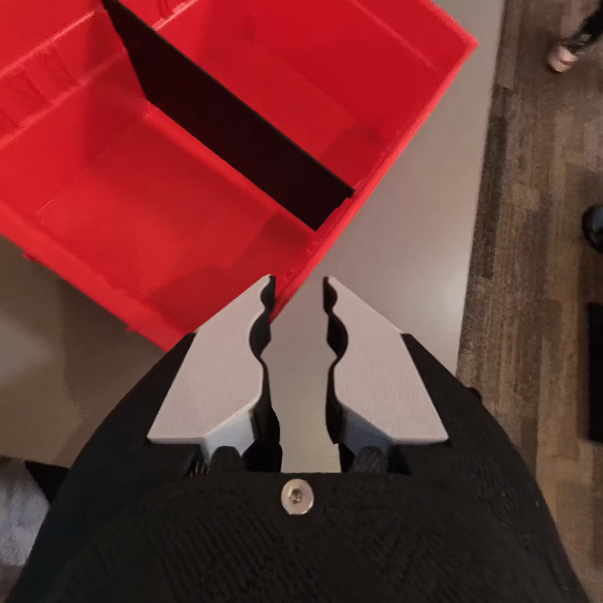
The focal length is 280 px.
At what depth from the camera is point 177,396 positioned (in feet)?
0.240

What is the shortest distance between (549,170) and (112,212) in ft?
5.860

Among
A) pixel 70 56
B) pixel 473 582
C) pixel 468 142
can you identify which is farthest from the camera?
pixel 468 142

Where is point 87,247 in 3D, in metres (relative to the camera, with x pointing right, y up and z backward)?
(-0.168, 0.042, -0.218)

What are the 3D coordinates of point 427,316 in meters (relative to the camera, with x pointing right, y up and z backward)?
(0.121, -0.014, -0.267)

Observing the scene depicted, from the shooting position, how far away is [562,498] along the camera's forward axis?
40.28 inches

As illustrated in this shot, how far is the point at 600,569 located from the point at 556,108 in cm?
197.4

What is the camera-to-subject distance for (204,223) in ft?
0.790

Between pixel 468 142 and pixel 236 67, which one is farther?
pixel 468 142

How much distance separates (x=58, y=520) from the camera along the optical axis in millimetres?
50

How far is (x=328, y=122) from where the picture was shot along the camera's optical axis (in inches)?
10.89

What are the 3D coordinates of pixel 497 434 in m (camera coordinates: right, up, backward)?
(0.045, -0.031, -0.064)

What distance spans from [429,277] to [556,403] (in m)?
1.267

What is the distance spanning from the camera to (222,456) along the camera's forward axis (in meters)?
0.059

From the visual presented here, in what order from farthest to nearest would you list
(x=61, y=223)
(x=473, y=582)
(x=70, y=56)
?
(x=61, y=223), (x=70, y=56), (x=473, y=582)

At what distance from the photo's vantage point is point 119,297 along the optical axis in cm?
15.7

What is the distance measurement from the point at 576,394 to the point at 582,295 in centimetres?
42.6

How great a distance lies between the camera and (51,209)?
21.8cm

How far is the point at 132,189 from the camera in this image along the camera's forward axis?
0.764 ft

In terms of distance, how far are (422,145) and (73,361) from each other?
382mm

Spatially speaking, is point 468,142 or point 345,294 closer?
point 345,294

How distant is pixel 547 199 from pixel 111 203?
1.693 metres

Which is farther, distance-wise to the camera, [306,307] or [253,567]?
[306,307]
